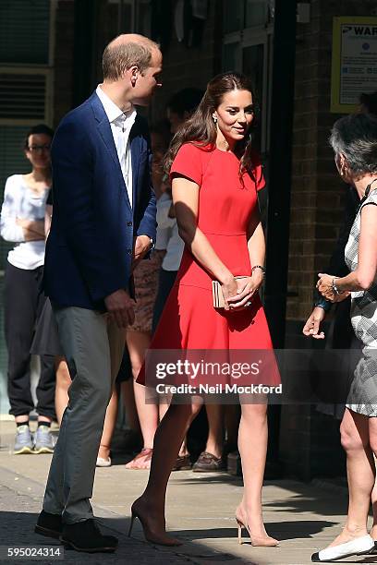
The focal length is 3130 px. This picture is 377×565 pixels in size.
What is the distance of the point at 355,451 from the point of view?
500 inches

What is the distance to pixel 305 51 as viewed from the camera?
723 inches

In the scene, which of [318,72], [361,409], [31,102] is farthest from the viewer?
[31,102]

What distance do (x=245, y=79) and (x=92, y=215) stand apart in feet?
4.79

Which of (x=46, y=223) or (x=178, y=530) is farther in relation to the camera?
(x=46, y=223)

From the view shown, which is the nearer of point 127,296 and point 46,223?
point 127,296

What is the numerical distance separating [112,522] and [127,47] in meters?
2.72

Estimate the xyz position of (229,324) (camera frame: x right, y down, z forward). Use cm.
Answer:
(18, 18, 1337)

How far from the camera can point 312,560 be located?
1272cm

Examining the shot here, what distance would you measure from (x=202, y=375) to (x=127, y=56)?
1.43 m

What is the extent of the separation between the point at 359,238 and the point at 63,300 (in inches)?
48.9

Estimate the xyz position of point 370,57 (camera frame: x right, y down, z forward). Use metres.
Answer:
(1.04, -1.28, 17.80)

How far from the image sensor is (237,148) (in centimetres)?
1387

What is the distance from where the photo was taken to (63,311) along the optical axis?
1276cm

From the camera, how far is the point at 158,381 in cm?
1352

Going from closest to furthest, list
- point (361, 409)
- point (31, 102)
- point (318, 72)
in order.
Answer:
1. point (361, 409)
2. point (318, 72)
3. point (31, 102)

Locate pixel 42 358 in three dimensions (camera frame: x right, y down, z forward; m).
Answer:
(-1.01, 0.53, 21.73)

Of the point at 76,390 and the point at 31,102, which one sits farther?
the point at 31,102

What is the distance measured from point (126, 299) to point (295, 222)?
6048 millimetres

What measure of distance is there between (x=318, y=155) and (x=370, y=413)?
565cm

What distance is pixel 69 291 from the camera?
41.5 ft

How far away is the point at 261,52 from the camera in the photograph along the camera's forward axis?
65.9ft

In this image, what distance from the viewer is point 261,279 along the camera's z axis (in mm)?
13570
